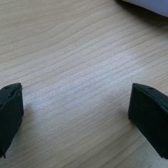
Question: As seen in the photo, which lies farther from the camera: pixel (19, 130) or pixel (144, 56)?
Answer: pixel (144, 56)

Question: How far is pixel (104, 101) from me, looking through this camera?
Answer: 0.112 m

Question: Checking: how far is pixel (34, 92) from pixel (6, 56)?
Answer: 0.044 m

